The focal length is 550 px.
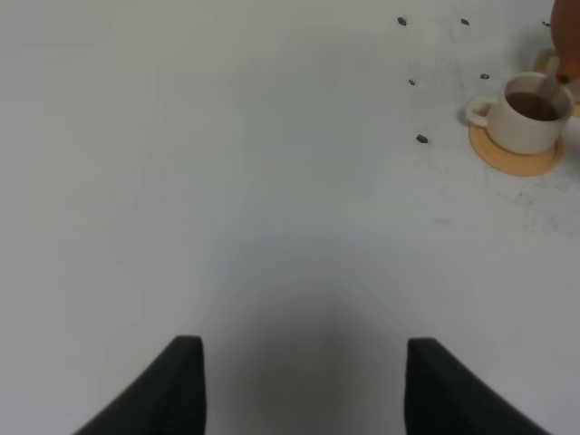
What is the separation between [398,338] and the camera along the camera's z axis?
13.72 inches

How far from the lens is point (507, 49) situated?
1.648 feet

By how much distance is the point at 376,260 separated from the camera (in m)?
0.38

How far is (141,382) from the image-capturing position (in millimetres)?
95

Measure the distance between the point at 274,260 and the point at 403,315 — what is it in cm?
9.3

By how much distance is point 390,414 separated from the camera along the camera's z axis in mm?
324

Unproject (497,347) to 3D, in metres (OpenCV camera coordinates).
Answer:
(0.127, 0.080, 0.350)

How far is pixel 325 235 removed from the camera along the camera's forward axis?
385 millimetres

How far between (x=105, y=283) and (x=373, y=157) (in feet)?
0.70

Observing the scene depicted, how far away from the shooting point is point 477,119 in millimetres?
435

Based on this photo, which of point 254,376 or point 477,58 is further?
point 477,58

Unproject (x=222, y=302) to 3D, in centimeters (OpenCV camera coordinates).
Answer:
(-4.7, 5.2, 35.3)

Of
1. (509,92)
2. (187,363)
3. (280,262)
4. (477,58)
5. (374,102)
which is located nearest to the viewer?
(187,363)

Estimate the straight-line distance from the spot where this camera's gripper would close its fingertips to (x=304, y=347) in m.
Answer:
0.22

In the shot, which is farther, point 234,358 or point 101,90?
point 101,90

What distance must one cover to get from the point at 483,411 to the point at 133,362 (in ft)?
0.91

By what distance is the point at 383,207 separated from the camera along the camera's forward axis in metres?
0.40

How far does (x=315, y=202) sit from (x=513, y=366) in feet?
0.55

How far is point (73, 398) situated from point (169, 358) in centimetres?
24.4

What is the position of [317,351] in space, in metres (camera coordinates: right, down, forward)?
(0.014, 0.081, 0.341)

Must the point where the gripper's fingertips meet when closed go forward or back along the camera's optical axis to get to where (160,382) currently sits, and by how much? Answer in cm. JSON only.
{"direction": "back", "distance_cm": 2.7}

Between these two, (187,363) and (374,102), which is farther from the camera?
(374,102)

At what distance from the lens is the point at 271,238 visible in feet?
1.25

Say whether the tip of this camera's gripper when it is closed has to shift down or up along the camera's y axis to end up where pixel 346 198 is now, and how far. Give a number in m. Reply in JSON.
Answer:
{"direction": "up", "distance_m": 0.047}

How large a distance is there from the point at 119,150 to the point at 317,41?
20.1 centimetres

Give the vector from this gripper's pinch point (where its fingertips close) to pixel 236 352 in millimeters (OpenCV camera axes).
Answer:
(-39, 50, 213)

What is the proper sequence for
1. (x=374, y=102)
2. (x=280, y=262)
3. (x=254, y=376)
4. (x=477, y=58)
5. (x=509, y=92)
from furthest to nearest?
(x=477, y=58) → (x=374, y=102) → (x=509, y=92) → (x=280, y=262) → (x=254, y=376)
